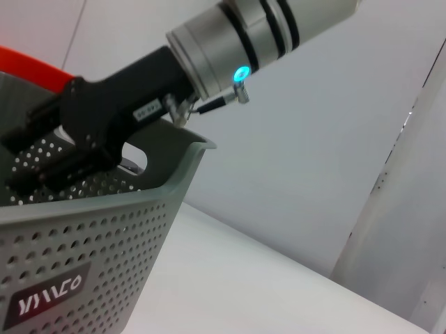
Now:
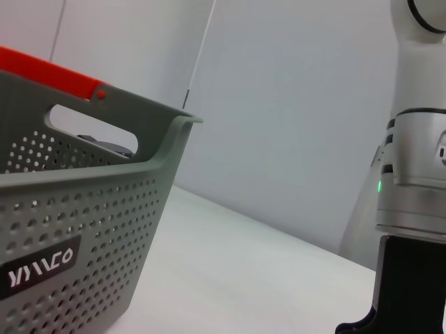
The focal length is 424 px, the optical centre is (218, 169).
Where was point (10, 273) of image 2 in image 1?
[21, 301]
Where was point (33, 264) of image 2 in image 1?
[43, 291]
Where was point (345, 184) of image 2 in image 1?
[344, 209]
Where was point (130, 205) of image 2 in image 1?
[139, 230]
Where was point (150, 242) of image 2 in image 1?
[152, 264]
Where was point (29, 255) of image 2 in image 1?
[41, 283]
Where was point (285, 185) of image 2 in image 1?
[283, 204]
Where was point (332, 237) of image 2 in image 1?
[327, 260]
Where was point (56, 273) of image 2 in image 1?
[64, 299]
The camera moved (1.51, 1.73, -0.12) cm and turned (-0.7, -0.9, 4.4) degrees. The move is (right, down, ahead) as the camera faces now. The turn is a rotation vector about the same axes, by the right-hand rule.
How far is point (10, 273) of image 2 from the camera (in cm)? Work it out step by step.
In image 1: (21, 301)
Lens distortion: small
With the camera's turn undone = (21, 301) rotated by (0.7, 0.9, -4.4) degrees = (40, 309)
Shift in y = 309 - 273 = 36 px
Pixels from centre = 309 - 169 = 140 px
Depth = (focal length * move down - pixels from centre * move ahead) / shift = (424 * 1.73 - 140 * (-0.12)) / 36 = (733.52 - (-16.8)) / 36 = 750.32 / 36 = 20.8 cm
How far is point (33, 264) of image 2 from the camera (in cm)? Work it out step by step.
In image 1: (43, 291)
Lens distortion: small
With the camera's turn undone = (43, 291) rotated by (0.7, 0.9, -4.4) degrees = (61, 297)
Shift in y = 297 - 264 = 33 px
Pixels from centre = 297 - 169 = 128 px
Depth = (focal length * move down - pixels from centre * move ahead) / shift = (424 * 1.73 - 128 * (-0.12)) / 33 = (733.52 - (-15.36)) / 33 = 748.88 / 33 = 22.7 cm
